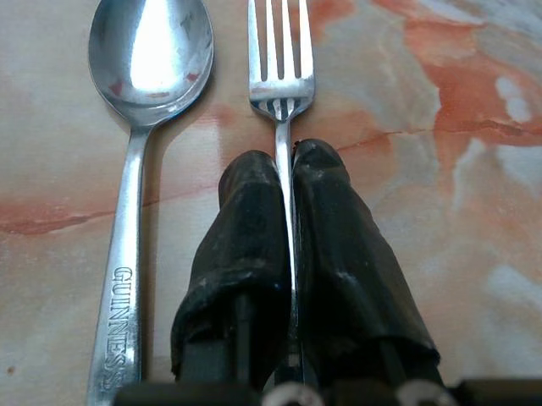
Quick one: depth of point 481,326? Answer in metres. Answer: 0.093
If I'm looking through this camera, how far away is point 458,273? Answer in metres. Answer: 0.100
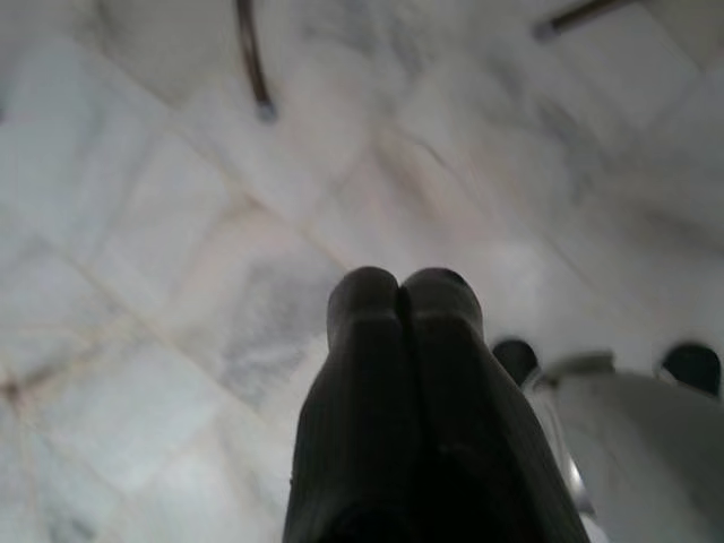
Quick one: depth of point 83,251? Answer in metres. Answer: 0.688
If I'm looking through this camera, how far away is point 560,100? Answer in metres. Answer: 0.603
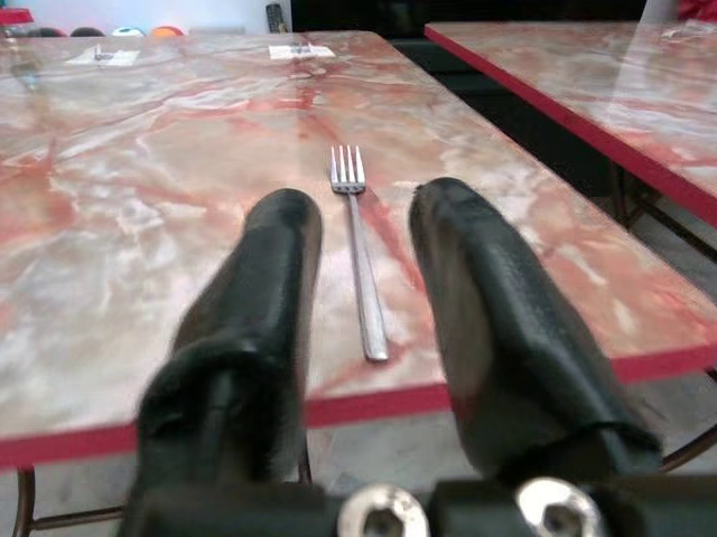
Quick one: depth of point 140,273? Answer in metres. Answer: 0.227
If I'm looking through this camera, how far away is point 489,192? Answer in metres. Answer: 0.302
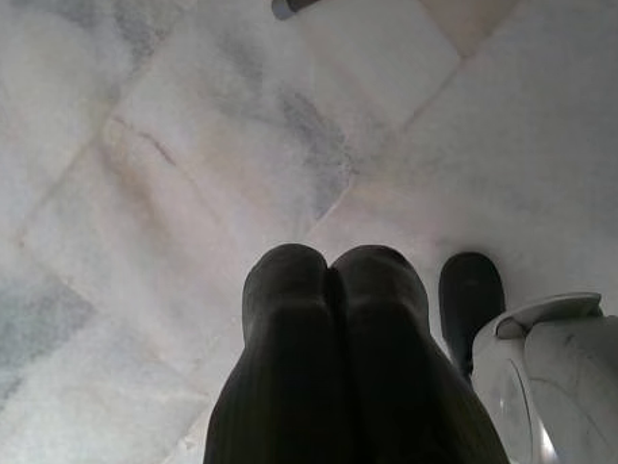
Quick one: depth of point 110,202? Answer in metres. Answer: 0.641
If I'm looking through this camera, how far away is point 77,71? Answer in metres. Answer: 0.643
